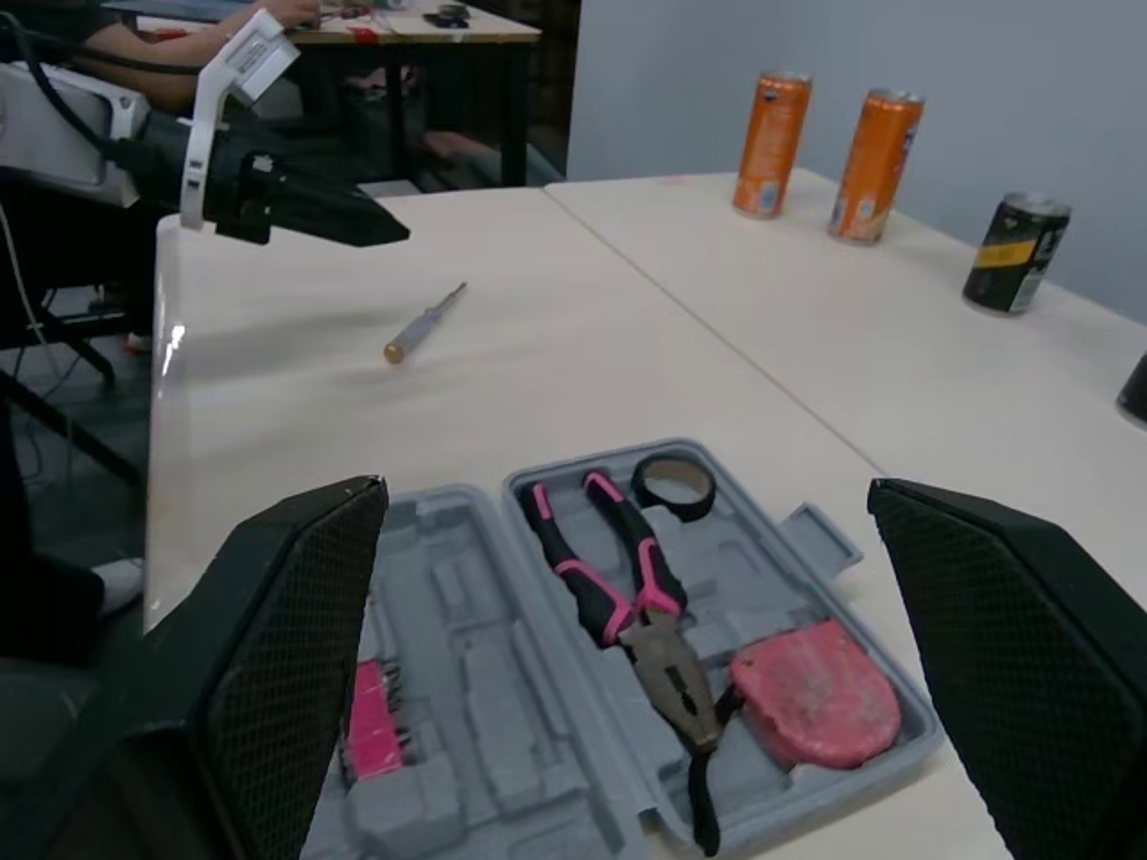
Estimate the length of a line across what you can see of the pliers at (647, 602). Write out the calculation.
Physical span ~ 4.5 cm
Edge pixels: (590, 634), (679, 585)
Span in the image = sqrt((679 - 590)**2 + (634 - 585)**2) = 102 px
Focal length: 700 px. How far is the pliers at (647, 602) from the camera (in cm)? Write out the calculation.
Depth = focal length * physical span / span in the image = 700 * 4.5 / 102 = 30.9 cm
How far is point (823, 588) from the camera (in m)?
0.321
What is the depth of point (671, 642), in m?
0.286
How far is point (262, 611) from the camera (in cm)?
6.5
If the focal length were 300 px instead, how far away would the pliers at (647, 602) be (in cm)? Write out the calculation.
Depth = focal length * physical span / span in the image = 300 * 4.5 / 102 = 13.2 cm
